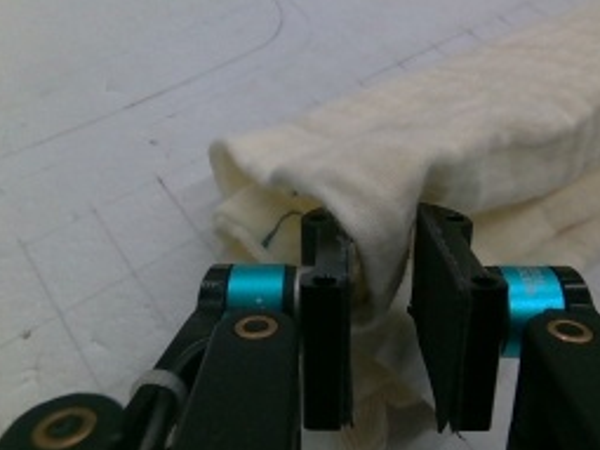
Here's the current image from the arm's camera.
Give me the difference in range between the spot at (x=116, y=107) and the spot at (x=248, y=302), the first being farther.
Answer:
8.6 cm
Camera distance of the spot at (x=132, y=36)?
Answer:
19.0 cm
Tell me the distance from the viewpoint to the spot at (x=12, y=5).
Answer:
19.5 cm
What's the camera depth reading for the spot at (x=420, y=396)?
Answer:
9.9 cm
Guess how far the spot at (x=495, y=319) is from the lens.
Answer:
7.3 cm
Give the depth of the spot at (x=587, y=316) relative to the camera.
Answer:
7.0 cm
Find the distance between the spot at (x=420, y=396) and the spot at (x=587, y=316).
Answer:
3.9 cm
